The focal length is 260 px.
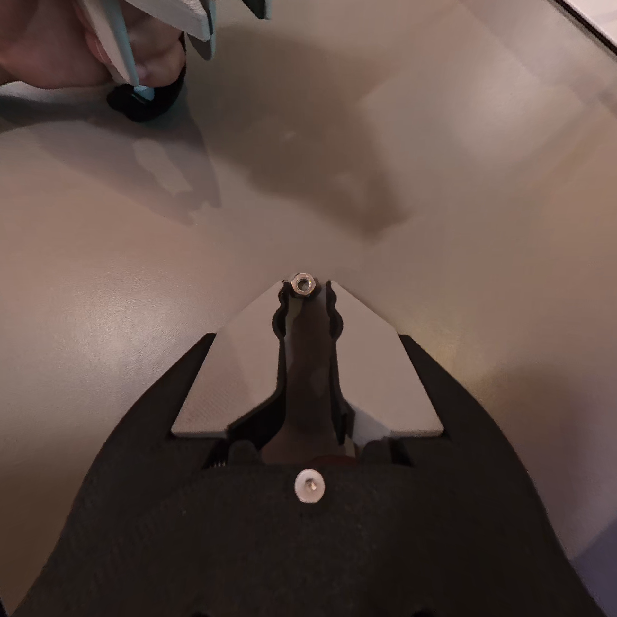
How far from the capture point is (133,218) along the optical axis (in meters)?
0.17

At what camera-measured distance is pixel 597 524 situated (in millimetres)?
131

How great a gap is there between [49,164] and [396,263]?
0.24 metres

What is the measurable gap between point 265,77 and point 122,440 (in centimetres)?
23.6

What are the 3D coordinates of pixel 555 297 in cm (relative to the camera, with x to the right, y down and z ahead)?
(14.9, -0.7, 15.6)

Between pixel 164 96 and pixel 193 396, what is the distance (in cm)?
20.5

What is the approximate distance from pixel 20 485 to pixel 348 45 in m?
0.34

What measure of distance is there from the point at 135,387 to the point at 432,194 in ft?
0.70

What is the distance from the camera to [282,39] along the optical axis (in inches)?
7.67

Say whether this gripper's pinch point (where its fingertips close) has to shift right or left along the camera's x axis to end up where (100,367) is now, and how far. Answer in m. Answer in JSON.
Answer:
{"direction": "left", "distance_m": 0.117}

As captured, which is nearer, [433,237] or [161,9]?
[161,9]

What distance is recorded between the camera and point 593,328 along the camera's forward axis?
0.498 feet

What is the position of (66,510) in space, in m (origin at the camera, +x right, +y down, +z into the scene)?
(-0.123, 0.103, 0.131)

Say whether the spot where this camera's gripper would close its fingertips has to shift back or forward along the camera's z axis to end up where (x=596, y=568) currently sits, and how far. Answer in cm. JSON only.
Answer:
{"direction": "back", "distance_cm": 2.5}

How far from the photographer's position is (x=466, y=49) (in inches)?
7.62

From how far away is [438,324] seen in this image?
0.499 feet

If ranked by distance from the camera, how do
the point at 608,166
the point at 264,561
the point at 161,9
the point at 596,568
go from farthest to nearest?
the point at 608,166 > the point at 596,568 > the point at 161,9 > the point at 264,561

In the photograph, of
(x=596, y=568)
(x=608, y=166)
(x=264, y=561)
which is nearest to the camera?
(x=264, y=561)

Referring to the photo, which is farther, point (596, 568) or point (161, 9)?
point (596, 568)

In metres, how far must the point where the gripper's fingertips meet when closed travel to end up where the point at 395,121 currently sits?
0.13

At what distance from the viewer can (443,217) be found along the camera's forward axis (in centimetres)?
16.6

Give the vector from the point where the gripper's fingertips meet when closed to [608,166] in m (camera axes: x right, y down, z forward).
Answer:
(0.202, -0.081, 0.021)

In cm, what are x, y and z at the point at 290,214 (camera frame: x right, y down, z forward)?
(-1.2, -6.0, 16.6)

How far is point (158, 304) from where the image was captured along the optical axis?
15.4cm

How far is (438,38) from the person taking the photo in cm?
19.6

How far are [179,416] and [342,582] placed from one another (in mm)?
49

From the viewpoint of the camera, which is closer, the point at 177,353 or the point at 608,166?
the point at 177,353
